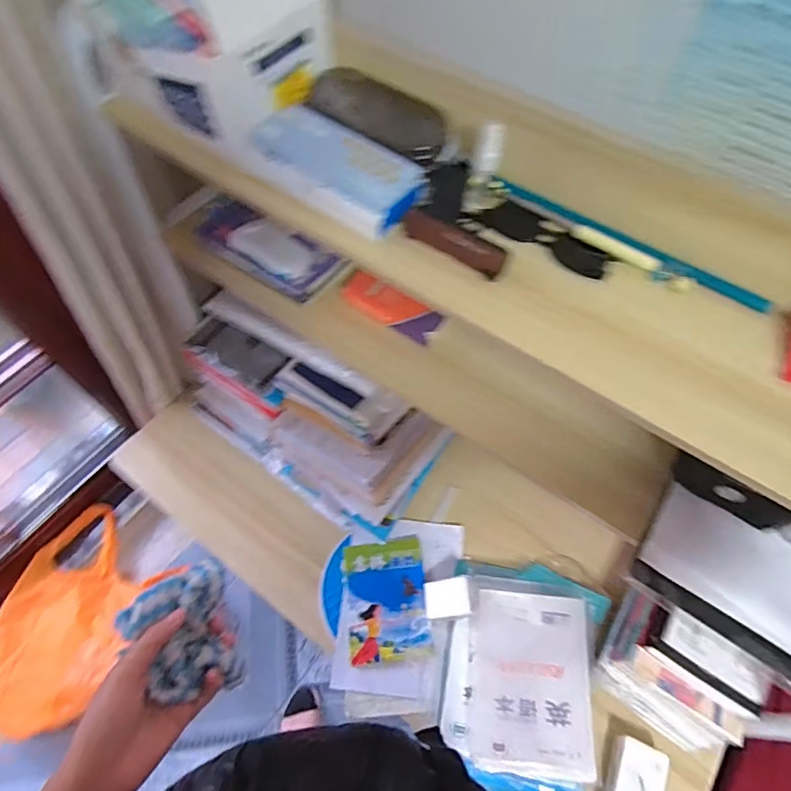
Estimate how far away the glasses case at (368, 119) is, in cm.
56.9
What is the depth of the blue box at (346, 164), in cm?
54.9
